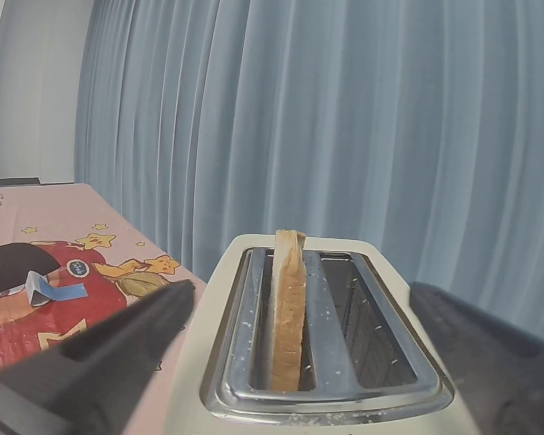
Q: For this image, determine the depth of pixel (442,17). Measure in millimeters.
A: I'd estimate 482 mm.
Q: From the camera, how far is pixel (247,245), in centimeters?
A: It's 22.9 cm away.
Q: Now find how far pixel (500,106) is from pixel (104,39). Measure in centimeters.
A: Best guess: 314.2 cm.
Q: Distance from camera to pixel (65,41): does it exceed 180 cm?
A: Yes
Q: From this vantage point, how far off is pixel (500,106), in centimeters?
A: About 45.5 cm from the camera.
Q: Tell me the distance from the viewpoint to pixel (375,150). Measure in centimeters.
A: The camera is 68.1 cm from pixel (375,150).
